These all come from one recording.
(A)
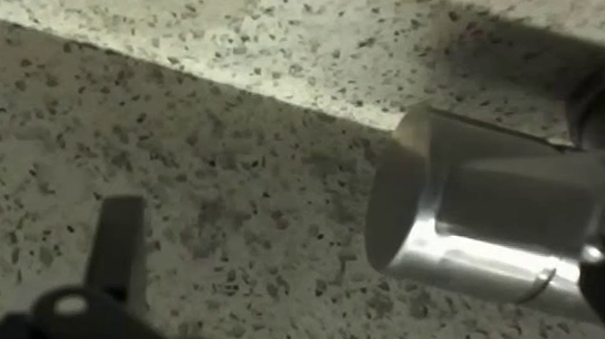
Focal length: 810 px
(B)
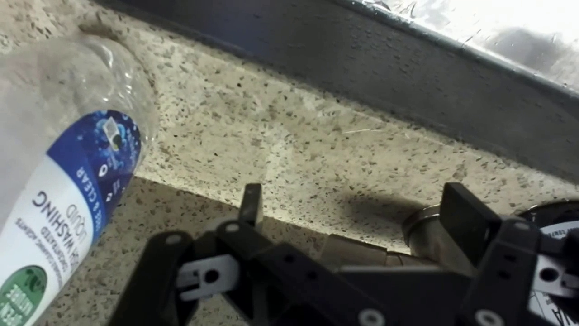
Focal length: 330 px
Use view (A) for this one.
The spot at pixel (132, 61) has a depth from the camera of 0.28 meters.
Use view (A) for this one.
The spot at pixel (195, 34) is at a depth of 0.27 meters.
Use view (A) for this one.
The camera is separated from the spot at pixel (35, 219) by 0.24 meters.
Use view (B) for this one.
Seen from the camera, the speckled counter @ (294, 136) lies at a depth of 0.21 meters.
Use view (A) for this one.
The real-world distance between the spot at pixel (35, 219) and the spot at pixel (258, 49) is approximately 0.09 meters.
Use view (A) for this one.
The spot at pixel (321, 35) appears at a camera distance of 0.27 meters.
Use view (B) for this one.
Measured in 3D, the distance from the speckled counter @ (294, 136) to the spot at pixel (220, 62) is 0.06 meters.
